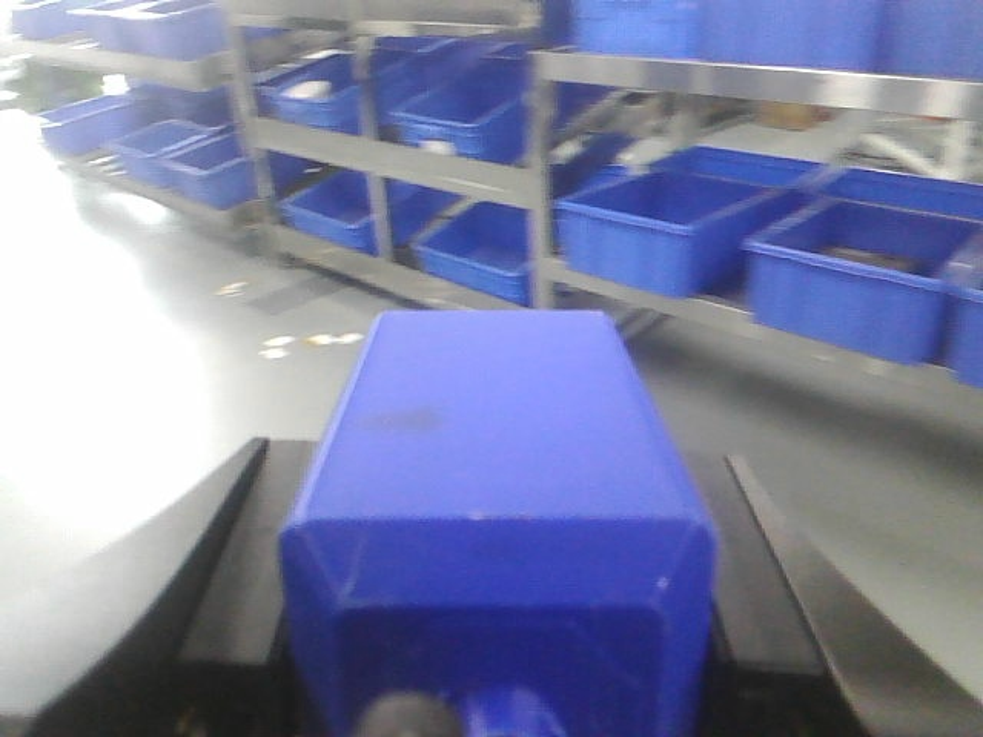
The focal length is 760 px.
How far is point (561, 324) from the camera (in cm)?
12.1
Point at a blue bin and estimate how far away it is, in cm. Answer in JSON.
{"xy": [879, 310], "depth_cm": 134.2}
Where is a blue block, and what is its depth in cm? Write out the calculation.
Location: (499, 530)
Endpoints: (286, 524), (710, 524)
Size in the image = 710 - 286 = 424 px
Actual size ≈ 4.1 cm
Depth = focal length * actual size / size in the image = 760 * 4.1 / 424 = 7.3 cm
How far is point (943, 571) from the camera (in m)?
1.436
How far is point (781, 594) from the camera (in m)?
0.083
